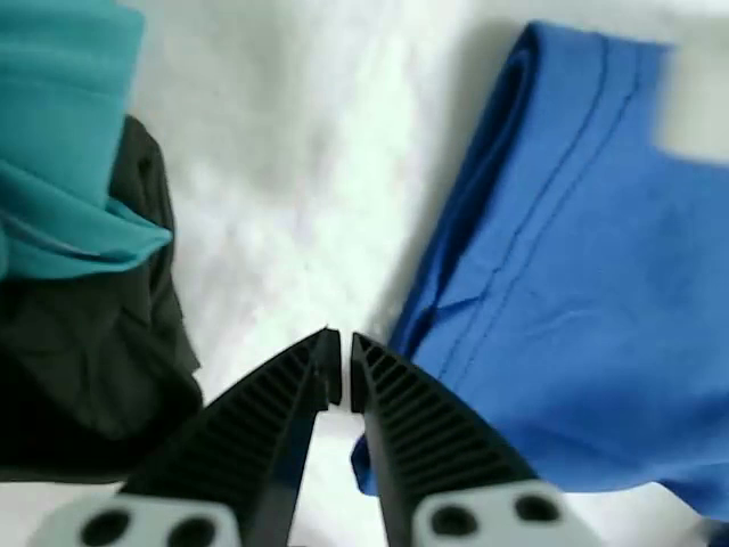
Input: I want to know how far the spot at pixel (177, 225) is from the camera. Round it. Reply in plain English.
Output: The spot at pixel (177, 225) lies at roughly 15 centimeters from the camera.
Input: What's the camera's distance to the table at (286, 171)? Round it. Reply in plain English.
Output: From the lens, the table at (286, 171) is about 14 centimeters away.
Input: How far back from the lens is the spot at pixel (601, 185)? Round it. Reply in plain English.
Output: The distance between the lens and the spot at pixel (601, 185) is 13 centimeters.
Input: So how far away from us is the spot at pixel (443, 341) in this picture? Round it. Reply in plain English.
Output: Relative to the camera, the spot at pixel (443, 341) sits at a depth of 15 centimeters.
